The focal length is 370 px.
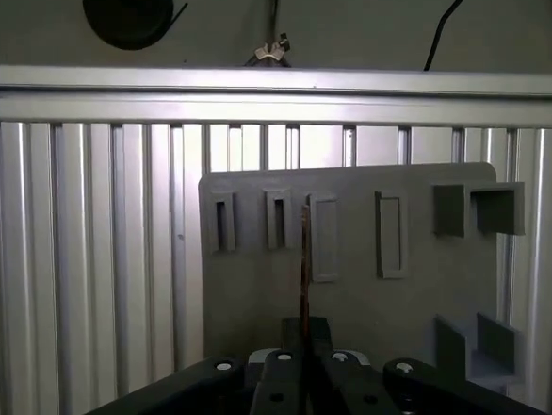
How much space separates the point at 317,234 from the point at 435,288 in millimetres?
94

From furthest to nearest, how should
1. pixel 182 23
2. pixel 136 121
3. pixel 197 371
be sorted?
pixel 182 23
pixel 136 121
pixel 197 371

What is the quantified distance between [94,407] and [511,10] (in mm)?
1360

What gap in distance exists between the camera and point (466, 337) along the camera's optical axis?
22.7 centimetres

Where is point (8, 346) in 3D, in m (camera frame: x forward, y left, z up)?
(0.249, 0.183, -0.095)

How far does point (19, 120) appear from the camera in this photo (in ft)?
0.801

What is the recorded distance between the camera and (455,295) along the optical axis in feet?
0.855

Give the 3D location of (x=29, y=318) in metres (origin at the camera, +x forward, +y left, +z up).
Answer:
(0.249, 0.169, -0.076)

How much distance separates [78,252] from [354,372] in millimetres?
213

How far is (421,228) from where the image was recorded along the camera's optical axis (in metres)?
0.257

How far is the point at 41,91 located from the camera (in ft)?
0.808

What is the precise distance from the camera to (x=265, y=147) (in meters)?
0.257

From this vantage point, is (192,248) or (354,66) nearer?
(192,248)

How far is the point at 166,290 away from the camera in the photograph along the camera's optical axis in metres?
0.255

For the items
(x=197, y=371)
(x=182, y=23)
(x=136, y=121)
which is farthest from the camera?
(x=182, y=23)

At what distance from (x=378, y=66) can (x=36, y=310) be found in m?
1.040

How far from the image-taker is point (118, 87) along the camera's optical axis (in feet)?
0.808

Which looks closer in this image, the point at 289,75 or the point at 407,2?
the point at 289,75

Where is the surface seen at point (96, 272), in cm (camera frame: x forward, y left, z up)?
(25.1, 12.3, -4.4)

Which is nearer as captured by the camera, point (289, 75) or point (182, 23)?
point (289, 75)

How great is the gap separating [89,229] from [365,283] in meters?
0.192

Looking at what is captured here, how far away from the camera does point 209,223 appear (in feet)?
0.758

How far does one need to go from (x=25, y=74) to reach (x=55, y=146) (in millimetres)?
49
